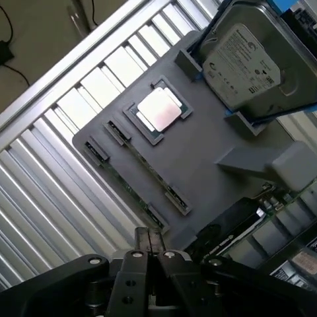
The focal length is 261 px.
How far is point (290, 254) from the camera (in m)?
0.314
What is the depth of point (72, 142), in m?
0.323
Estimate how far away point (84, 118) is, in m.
0.326
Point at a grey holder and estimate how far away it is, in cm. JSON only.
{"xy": [205, 139], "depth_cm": 32.0}
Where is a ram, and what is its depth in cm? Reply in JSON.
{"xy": [124, 183], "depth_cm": 32.2}
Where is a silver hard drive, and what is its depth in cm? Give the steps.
Position in the image: (245, 62)
Edge pixels: (218, 18), (293, 108)
Size in pixels = sqrt((293 - 218)^2 + (108 - 18)^2) = 117 px
True size ≈ 9.8 cm
Distance from the camera = focal length * true size / size in pixels = 261 * 9.8 / 117 = 21.9 cm
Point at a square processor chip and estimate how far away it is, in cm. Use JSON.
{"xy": [162, 110], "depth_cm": 30.6}
